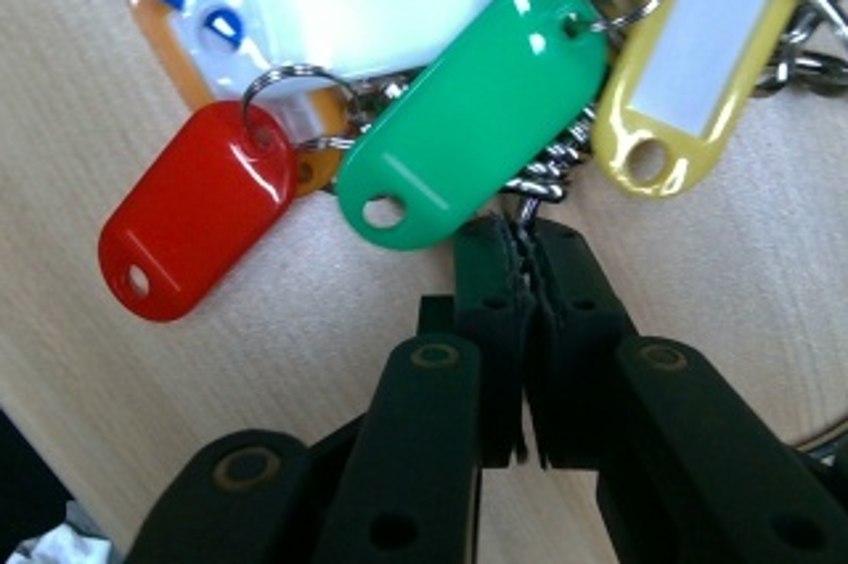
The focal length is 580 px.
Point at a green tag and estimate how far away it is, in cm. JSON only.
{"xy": [475, 115], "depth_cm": 9.0}
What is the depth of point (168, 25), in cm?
9.4
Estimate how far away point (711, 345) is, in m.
0.12
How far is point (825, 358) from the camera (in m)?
0.12
